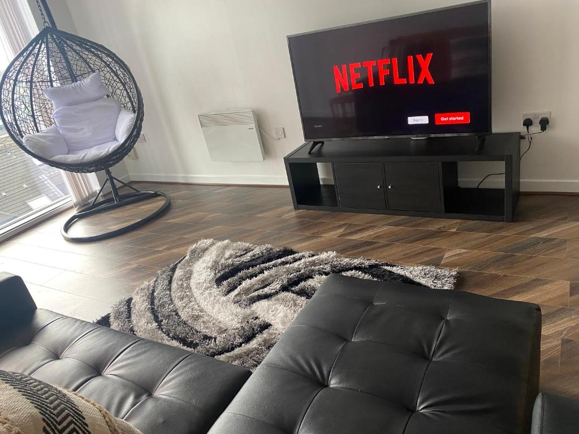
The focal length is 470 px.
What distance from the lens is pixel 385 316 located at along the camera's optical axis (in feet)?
4.77

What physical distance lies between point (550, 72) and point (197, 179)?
305 cm

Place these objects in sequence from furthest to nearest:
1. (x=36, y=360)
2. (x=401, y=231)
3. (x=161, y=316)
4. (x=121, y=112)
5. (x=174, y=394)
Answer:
(x=121, y=112) → (x=401, y=231) → (x=161, y=316) → (x=36, y=360) → (x=174, y=394)

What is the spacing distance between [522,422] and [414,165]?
1.95 metres

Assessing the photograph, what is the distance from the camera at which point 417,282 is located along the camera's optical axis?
2.25 m

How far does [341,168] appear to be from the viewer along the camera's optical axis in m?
3.10

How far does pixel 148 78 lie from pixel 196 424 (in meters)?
3.69

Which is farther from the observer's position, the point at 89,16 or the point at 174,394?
the point at 89,16

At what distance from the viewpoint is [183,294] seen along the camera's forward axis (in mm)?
2555

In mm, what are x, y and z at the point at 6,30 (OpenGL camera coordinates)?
(-2395, 1577, -3941)

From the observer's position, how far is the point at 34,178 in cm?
436

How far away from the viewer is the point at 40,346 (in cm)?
169

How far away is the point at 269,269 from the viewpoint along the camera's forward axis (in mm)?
2625

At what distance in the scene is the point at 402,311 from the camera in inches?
57.5

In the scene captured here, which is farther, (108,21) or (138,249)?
(108,21)

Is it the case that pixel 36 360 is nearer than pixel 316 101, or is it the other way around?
pixel 36 360

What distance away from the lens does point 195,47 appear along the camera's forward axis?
12.6 feet

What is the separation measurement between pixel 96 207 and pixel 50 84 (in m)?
1.12

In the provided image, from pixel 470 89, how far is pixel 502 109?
364mm

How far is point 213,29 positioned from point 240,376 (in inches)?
120

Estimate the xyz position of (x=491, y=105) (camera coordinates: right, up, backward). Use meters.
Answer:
(1.13, 0.62, -2.62)

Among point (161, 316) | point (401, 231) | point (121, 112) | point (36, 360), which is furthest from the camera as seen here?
point (121, 112)

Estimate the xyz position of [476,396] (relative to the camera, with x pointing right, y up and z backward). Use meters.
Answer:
(0.45, -0.43, -1.12)
